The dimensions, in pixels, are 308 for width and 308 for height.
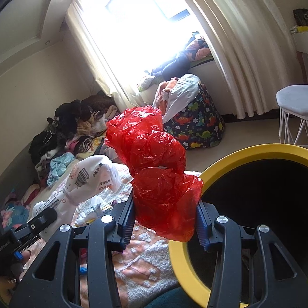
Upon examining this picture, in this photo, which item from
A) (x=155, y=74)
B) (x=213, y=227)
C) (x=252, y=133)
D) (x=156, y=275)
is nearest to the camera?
(x=213, y=227)

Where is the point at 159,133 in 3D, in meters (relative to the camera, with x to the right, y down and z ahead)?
(0.004, -0.017, 0.126)

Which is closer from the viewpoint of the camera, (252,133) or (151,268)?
(151,268)

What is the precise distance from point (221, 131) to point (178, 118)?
1.382ft

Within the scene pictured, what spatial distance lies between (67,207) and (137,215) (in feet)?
0.369

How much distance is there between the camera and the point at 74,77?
220.1 centimetres

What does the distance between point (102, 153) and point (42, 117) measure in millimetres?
1502

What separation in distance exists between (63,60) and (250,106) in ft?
10.357

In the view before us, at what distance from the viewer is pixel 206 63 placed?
1.026m

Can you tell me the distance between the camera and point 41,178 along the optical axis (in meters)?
1.323

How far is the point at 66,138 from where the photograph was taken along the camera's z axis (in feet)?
5.111

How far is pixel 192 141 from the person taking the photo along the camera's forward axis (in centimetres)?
118.3

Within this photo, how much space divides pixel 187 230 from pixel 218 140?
118.7 cm

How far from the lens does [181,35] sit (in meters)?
1.140

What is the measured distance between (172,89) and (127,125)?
3.242 ft

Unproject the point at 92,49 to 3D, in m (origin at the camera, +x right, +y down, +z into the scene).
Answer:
(-0.849, -1.390, 1.433)

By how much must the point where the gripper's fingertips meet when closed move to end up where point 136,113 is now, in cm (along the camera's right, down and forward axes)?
(-2.9, -8.1, 2.4)

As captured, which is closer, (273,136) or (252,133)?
(273,136)

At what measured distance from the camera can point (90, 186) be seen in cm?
17.2

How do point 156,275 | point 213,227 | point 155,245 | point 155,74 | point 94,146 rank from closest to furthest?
point 213,227 → point 156,275 → point 155,245 → point 155,74 → point 94,146

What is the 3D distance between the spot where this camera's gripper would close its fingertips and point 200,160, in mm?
1063

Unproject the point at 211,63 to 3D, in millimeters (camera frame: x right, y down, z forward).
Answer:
(479, -772, 997)

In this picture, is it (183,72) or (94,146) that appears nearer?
(183,72)

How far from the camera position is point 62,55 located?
1958 mm

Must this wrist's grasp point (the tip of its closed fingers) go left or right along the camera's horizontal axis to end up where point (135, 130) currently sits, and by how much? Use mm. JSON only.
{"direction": "left", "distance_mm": 27}

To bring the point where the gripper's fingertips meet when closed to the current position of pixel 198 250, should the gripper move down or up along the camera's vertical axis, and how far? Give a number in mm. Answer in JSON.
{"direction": "down", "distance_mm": 108}

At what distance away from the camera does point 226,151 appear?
3.395ft
